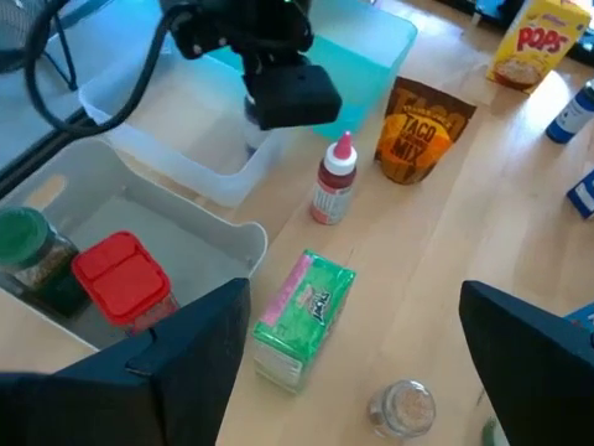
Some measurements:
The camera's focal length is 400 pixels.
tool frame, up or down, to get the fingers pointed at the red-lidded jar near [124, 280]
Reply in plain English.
In the gripper's own frame, pointing straight at the red-lidded jar near [124, 280] requires the gripper to move down.
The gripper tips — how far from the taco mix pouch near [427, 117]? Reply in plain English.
From the end effector fingertips to the taco mix pouch near [427, 117] it is 32.2 cm.
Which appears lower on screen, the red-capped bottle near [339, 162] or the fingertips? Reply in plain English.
In the 2D image, the fingertips appear lower than the red-capped bottle near [339, 162].
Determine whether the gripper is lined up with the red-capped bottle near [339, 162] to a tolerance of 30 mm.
Yes.
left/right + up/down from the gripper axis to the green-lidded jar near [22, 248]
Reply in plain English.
The sideways and vertical offset from the gripper's axis to the green-lidded jar near [22, 248] is 20.1 cm to the left and 4.5 cm down.
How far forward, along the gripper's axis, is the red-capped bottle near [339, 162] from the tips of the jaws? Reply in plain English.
To be level with the red-capped bottle near [339, 162], the gripper must still advance 25.0 cm.
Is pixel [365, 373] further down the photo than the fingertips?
Yes.
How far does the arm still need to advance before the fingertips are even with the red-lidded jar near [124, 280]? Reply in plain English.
The approach depth from the fingertips to the red-lidded jar near [124, 280] is about 15.6 cm.
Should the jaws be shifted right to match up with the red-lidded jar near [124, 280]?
No.
